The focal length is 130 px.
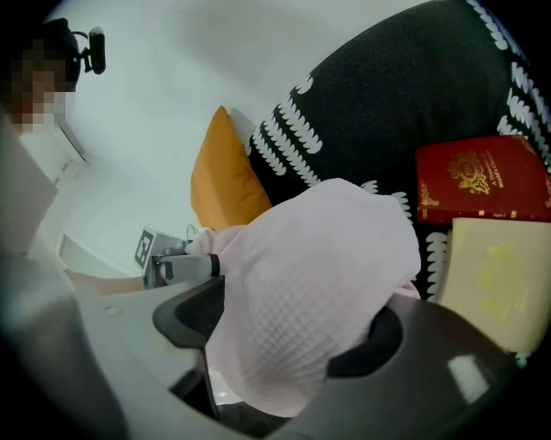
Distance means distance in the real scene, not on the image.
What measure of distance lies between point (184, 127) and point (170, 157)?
0.920ft

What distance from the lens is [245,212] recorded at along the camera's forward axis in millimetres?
375

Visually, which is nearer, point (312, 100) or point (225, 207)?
point (312, 100)

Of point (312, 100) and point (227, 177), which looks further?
point (227, 177)

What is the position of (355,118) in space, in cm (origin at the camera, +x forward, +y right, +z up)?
(20.0, 16.6, 20.3)

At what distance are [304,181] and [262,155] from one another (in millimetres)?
152

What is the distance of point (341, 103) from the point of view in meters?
0.19

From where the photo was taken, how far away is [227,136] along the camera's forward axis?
33.6 cm

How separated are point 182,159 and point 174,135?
5.42 inches

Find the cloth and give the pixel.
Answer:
(318, 291)

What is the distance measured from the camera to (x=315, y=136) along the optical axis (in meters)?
0.27

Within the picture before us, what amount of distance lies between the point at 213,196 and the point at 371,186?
1.584 ft

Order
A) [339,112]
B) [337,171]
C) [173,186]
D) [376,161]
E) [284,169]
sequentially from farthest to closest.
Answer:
[173,186] → [284,169] → [337,171] → [376,161] → [339,112]

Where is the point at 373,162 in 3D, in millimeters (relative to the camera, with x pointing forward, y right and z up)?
(252, 238, 131)

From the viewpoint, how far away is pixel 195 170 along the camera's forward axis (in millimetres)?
562

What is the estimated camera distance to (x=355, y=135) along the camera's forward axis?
0.741 ft

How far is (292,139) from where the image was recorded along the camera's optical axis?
297 mm

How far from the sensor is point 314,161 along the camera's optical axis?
0.32 m
